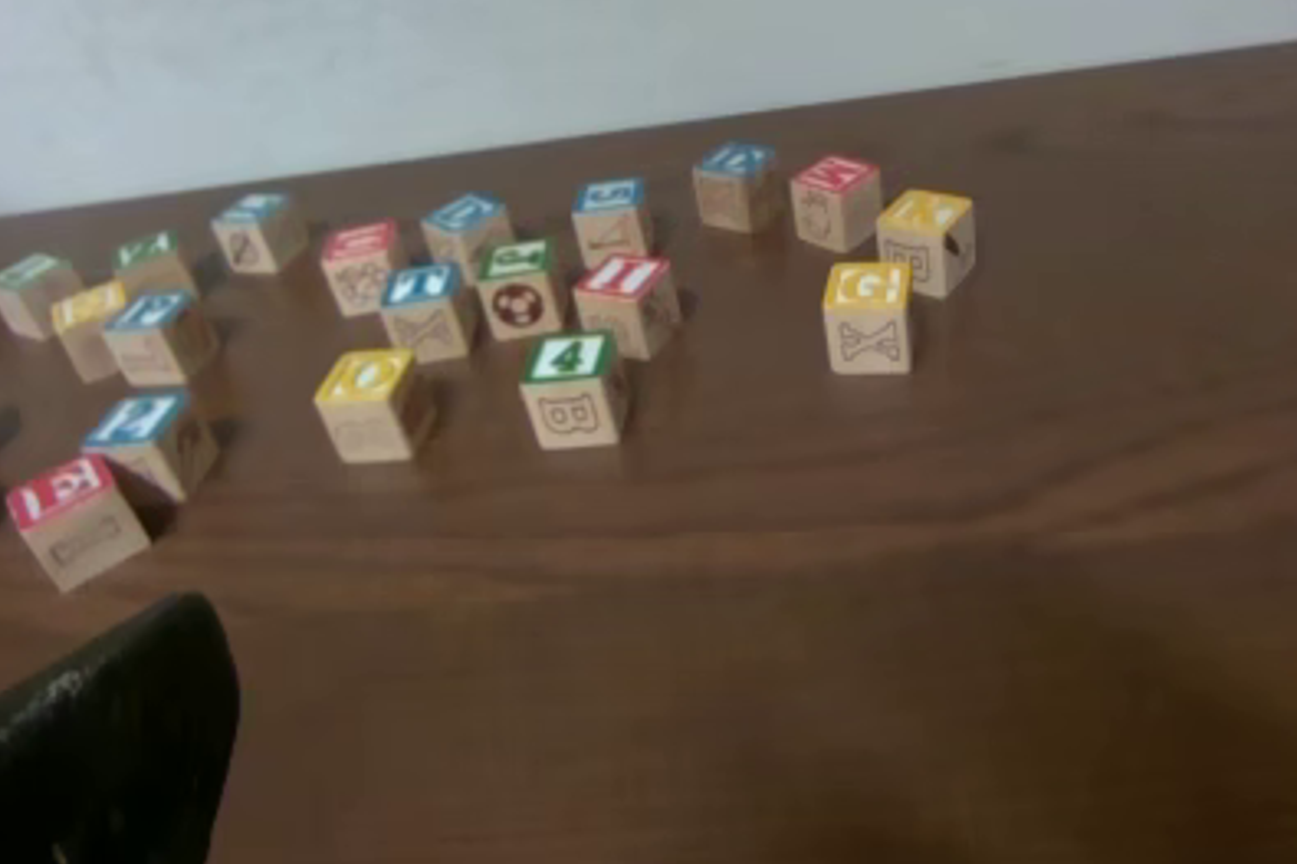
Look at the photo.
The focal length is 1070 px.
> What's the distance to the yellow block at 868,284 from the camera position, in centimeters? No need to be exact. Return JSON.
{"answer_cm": 40}
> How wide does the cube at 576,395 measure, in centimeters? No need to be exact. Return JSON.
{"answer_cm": 4}
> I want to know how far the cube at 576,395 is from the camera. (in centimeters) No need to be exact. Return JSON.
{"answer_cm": 38}
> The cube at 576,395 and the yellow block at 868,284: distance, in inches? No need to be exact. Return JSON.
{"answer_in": 4}
